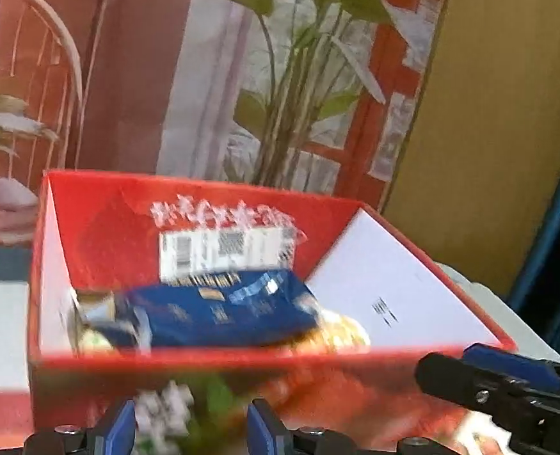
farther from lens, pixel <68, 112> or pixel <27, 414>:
Pixel <68, 112>
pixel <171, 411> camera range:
19.8 centimeters
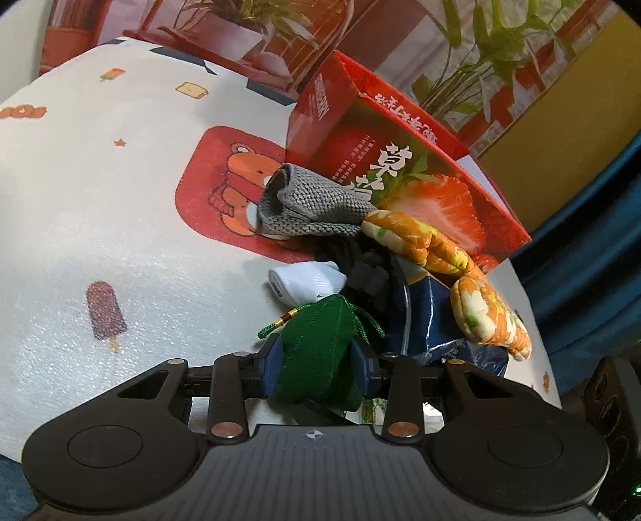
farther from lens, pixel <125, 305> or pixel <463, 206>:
Pixel <463, 206>
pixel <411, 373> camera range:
8.8 centimeters
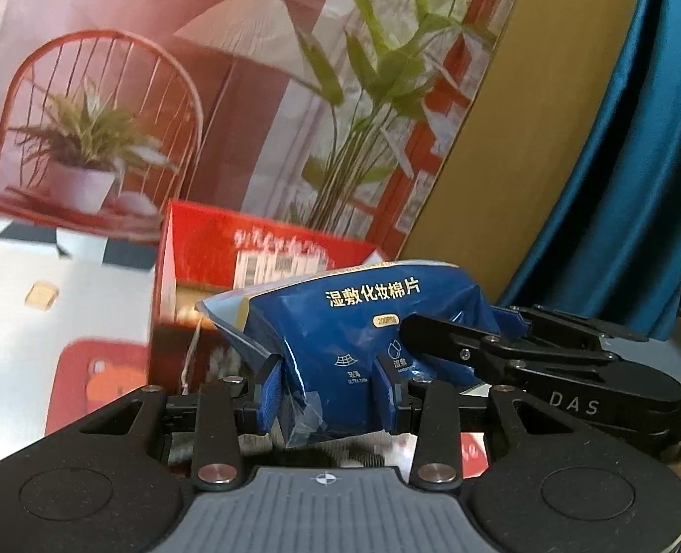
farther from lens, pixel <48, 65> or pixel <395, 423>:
Pixel <48, 65>
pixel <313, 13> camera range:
50.2 centimeters
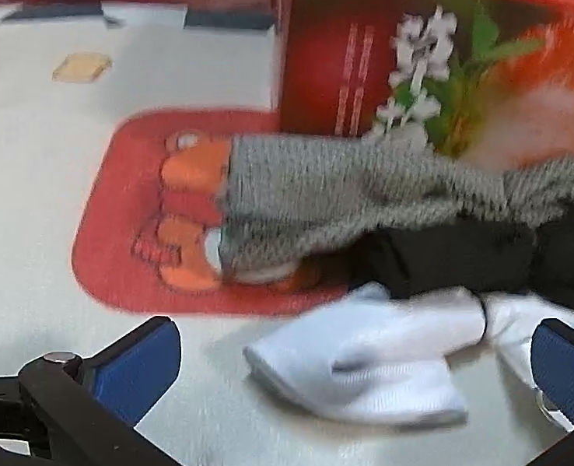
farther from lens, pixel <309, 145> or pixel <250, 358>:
Pixel <309, 145>
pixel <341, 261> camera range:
25.7 centimeters
